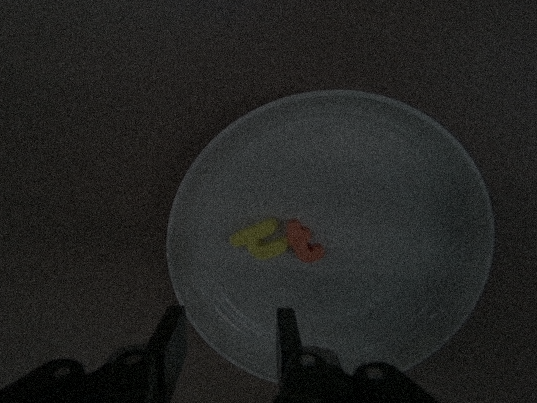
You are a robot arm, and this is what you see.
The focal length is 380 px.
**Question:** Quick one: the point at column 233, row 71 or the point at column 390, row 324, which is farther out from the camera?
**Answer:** Of the pair the point at column 390, row 324 and the point at column 233, row 71, the one farther out is the point at column 390, row 324.

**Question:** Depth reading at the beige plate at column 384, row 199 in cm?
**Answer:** Measured from the camera, the beige plate at column 384, row 199 is 24.4 centimetres away.

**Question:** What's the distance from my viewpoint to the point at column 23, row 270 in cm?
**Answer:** The point at column 23, row 270 sits 27.1 centimetres from the camera.

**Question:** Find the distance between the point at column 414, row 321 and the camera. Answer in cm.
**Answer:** Along the camera's viewing axis, the point at column 414, row 321 is 26.3 centimetres out.

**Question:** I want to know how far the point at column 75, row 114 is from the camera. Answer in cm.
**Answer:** The depth at the point at column 75, row 114 is 23.7 centimetres.

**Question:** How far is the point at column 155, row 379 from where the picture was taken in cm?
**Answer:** The depth at the point at column 155, row 379 is 11.7 centimetres.

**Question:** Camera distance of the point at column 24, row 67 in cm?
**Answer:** The distance between the camera and the point at column 24, row 67 comes out to 22.9 centimetres.

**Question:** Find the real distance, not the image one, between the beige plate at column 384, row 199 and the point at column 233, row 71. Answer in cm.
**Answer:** As the crow flies, the beige plate at column 384, row 199 to the point at column 233, row 71 is 12.3 centimetres.

